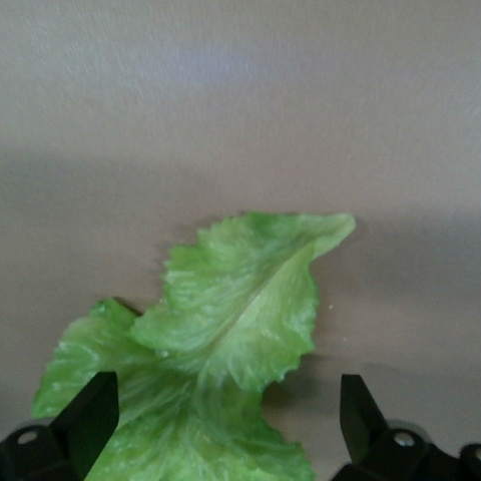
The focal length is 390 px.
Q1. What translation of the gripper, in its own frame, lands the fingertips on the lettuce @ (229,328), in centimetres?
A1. 0.0 cm left / 2.7 cm up / 0.9 cm back

